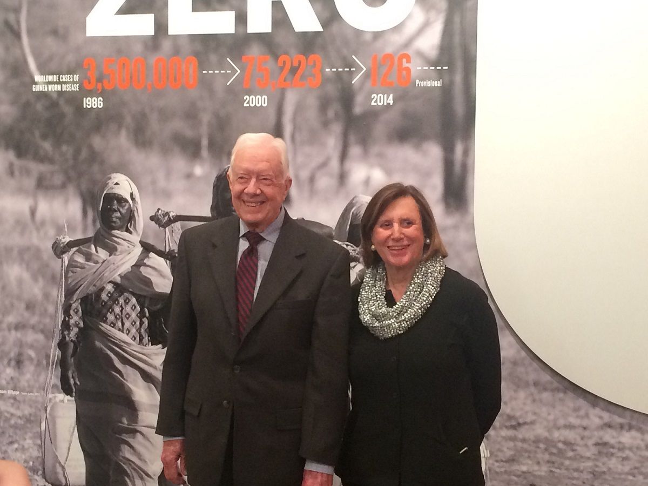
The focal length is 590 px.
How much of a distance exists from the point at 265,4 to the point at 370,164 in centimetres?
75

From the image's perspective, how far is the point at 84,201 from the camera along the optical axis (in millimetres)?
2426

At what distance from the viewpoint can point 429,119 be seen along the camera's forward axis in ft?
7.28

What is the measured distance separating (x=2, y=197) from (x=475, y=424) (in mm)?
2064

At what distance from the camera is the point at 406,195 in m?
1.72

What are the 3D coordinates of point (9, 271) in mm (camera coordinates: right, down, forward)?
(-1323, 119, 2486)

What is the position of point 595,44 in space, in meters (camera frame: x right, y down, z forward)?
(0.99, -0.72, 2.14)

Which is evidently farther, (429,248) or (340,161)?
(340,161)

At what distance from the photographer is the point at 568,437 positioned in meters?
2.24

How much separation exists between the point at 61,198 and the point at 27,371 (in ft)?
2.47

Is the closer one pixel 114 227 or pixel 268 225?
pixel 268 225

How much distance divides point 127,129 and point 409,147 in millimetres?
1131

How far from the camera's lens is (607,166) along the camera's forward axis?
2.15m

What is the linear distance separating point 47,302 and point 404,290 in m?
1.59

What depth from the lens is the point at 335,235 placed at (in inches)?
90.0

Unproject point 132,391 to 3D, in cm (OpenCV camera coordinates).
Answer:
(-78, 61, 242)

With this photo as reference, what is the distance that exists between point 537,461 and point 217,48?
2024mm

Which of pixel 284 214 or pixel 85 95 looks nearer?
pixel 284 214

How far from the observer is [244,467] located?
1639 millimetres

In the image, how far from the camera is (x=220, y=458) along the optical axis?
1642 millimetres

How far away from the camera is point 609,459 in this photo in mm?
2234
